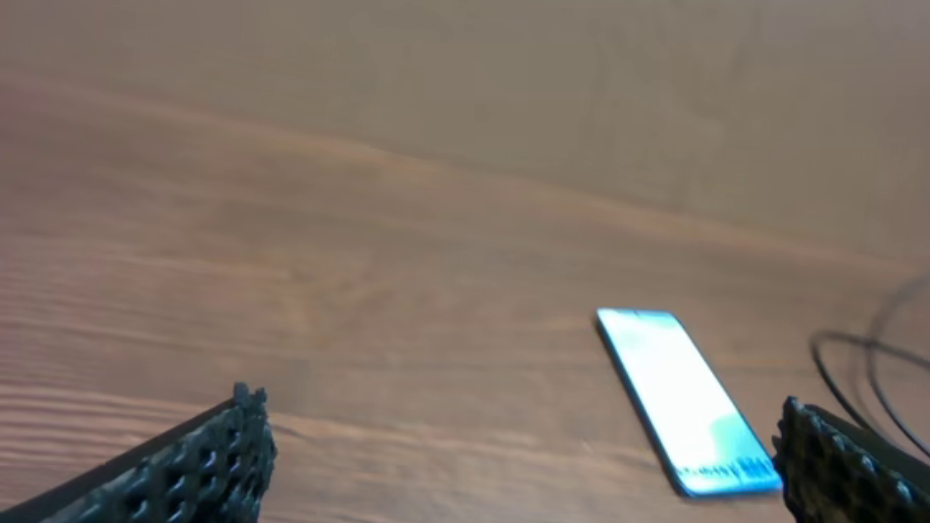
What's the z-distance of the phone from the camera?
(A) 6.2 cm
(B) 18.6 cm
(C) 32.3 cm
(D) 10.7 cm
C
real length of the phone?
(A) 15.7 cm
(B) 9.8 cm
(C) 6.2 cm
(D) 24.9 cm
A
